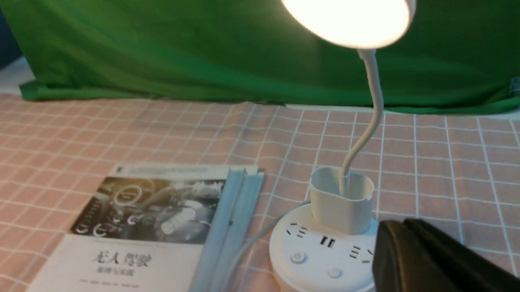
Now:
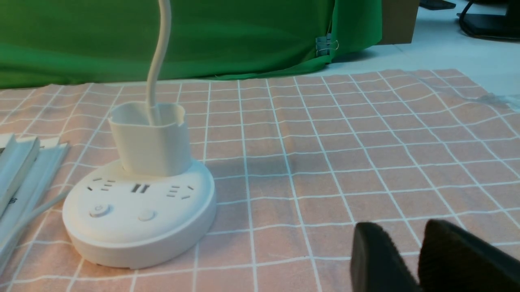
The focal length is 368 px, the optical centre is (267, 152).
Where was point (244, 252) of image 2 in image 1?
out of view
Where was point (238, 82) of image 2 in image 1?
[414, 118]
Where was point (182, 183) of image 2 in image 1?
[362, 244]
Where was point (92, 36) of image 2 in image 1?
[286, 67]
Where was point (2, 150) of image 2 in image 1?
[224, 181]
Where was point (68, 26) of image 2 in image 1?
[268, 59]
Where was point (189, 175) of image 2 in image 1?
[368, 237]
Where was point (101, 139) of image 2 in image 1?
[288, 169]
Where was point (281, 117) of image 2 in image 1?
[458, 171]
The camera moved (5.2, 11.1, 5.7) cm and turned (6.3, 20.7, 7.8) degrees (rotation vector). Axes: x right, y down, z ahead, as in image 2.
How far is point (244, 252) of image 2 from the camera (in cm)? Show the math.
In image 1: out of view, so can't triangulate
Depth by eye ≈ 31.4 cm
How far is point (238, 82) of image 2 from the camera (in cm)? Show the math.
In image 1: (414, 118)
Lens distortion: small
Without the rotation = (414, 118) rotated by (-6.3, -20.7, -7.8) degrees = (271, 150)
Parallax in y = 150 − 82 = 68 px
Pixels from centre = 150 − 152 = -2 px
Depth = (focal length × move down − pixels from centre × move ahead) / parallax = (368 × 11.1 − (-2) × 5.7) / 68 = (4084.8 − (-11.4)) / 68 = 4096.2 / 68 = 60.2 cm
